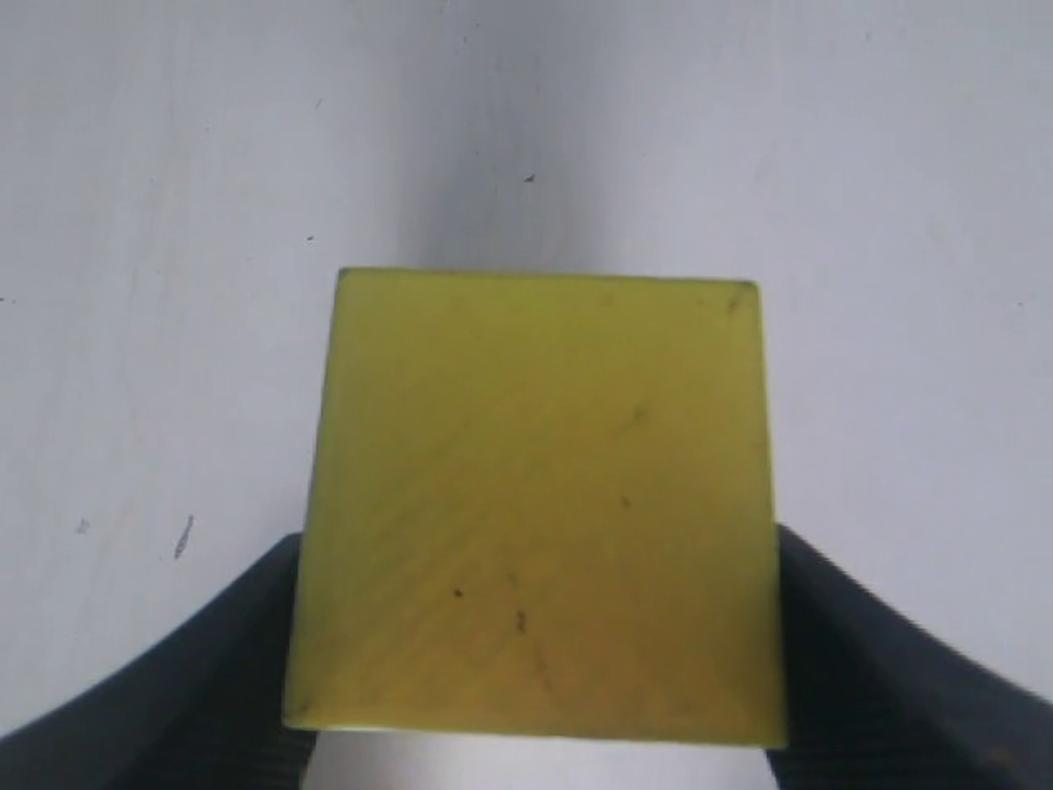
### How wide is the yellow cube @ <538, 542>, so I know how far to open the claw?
Approx. 57 millimeters

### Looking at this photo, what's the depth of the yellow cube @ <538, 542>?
Approx. 99 millimeters

